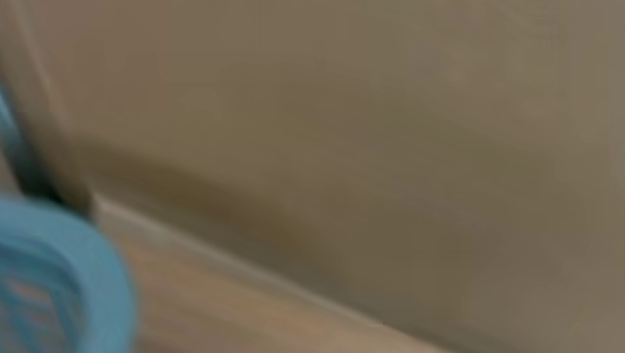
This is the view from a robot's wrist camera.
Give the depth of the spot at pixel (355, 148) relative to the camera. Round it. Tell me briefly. The distance between the lens and the spot at pixel (355, 148) is 0.48 meters.
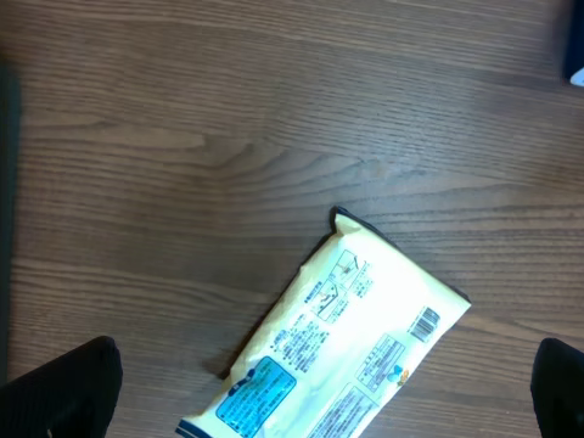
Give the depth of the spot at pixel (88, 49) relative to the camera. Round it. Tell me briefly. The distance between the lens and the spot at pixel (88, 49) is 0.33 meters.
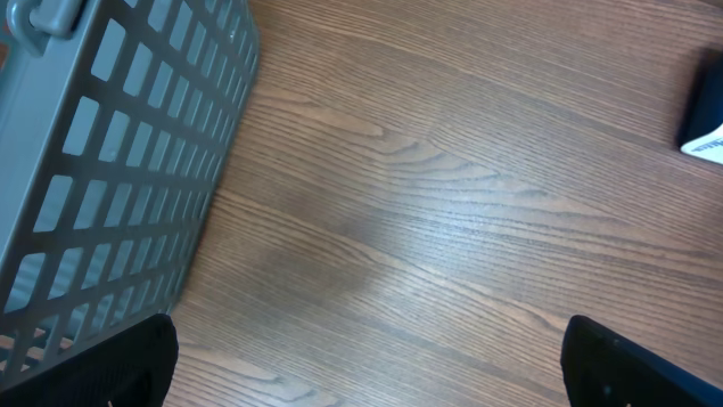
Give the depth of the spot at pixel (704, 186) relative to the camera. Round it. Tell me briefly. The distance between the lens and the spot at pixel (704, 186) is 0.39 meters.
